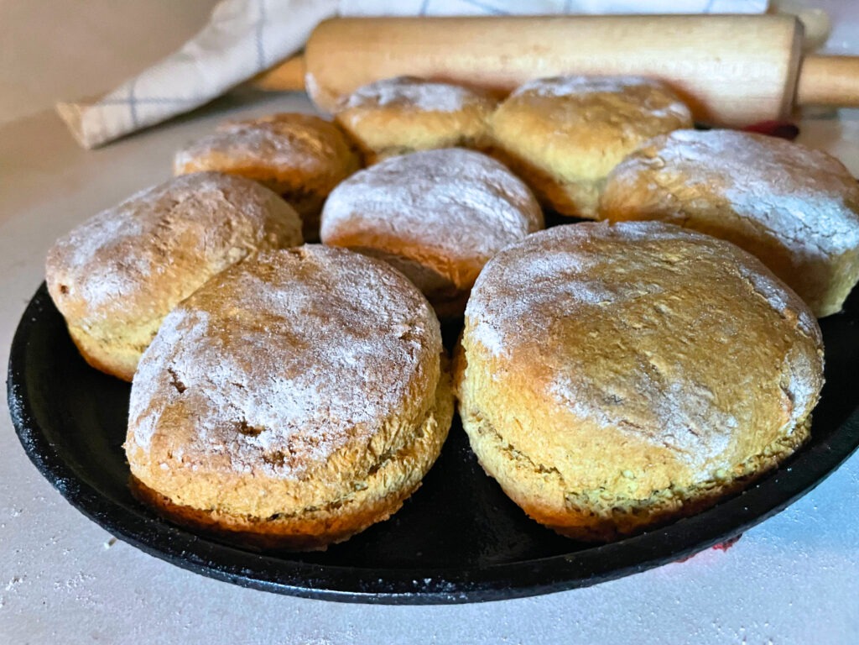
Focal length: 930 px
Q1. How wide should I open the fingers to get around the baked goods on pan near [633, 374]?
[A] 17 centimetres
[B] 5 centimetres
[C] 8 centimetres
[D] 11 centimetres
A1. C

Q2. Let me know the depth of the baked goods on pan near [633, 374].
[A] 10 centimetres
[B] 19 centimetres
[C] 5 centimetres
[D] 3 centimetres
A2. B

